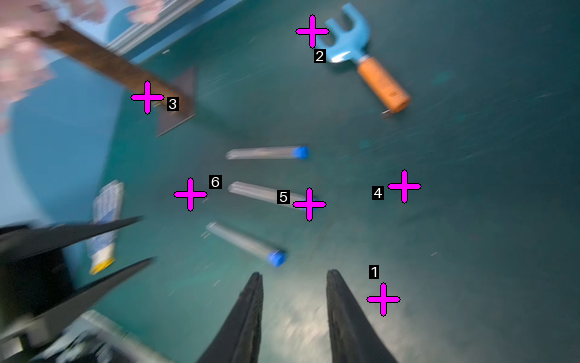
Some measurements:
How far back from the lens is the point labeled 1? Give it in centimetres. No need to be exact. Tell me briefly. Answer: Roughly 23cm.
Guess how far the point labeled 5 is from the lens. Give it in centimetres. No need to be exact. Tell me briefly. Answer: Estimated at 29cm.
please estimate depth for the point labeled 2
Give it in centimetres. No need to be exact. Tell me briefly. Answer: Looks like 36cm.
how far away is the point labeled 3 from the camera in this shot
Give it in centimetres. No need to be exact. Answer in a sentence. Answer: It's roughly 47cm from the lens.
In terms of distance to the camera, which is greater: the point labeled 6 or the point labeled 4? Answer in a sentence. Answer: The point labeled 6 is farther.
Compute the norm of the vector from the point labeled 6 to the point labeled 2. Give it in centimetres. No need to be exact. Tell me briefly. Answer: About 37cm apart.
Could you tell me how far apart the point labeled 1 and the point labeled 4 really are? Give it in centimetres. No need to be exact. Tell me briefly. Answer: ~12cm
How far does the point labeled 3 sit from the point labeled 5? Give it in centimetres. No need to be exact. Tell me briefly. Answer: ~45cm
